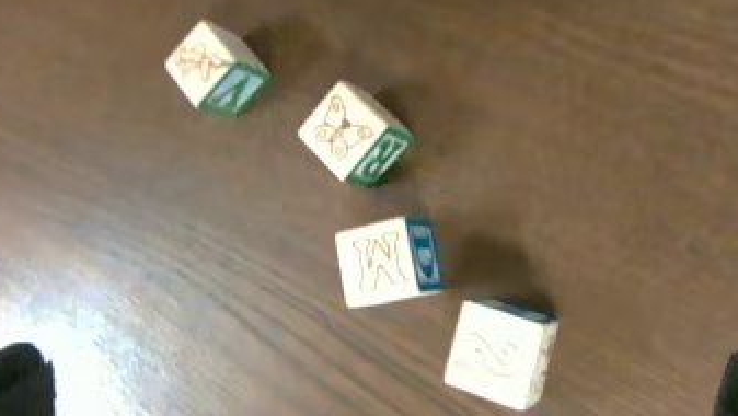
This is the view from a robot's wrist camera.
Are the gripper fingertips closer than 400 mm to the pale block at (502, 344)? yes
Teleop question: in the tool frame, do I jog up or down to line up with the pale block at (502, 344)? down
